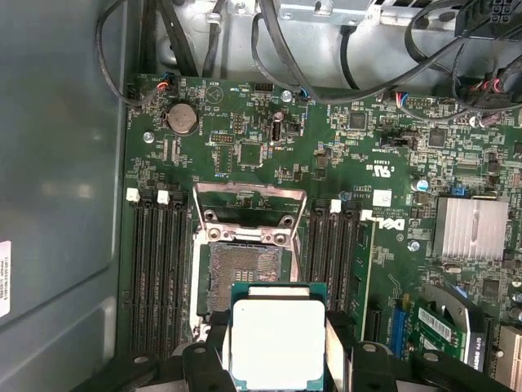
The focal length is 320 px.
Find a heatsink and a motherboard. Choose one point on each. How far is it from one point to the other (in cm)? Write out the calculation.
Heatsink: at (470, 230), depth: about 22.3 cm
Motherboard: at (256, 183), depth: about 23.0 cm
Offset in the image plane: about 15.3 cm
Depth offset = 23.0 - 22.3 = 0.7 cm
Total distance = sqrt(offset in the image plane^2 + depth offset^2) = sqrt(15.3^2 + 0.7^2) = 15.3 cm
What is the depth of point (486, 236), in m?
0.23
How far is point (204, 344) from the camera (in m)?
0.11
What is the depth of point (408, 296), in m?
0.23
